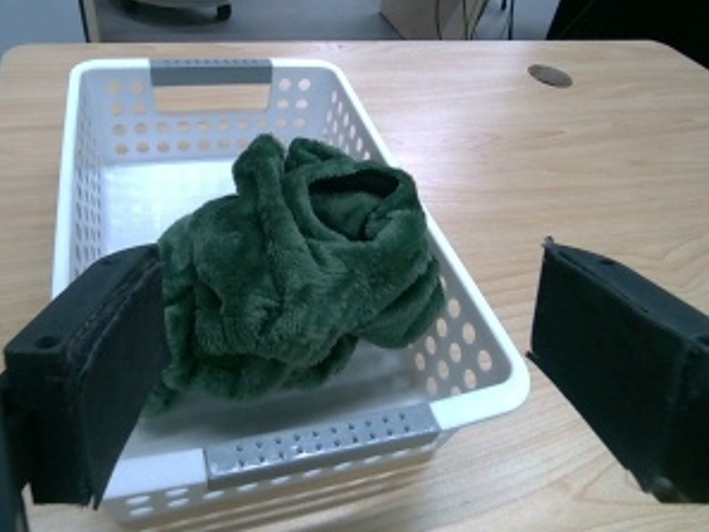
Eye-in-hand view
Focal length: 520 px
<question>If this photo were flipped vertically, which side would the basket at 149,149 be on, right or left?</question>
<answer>Left</answer>
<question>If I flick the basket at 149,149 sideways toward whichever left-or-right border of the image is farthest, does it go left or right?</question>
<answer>Right</answer>
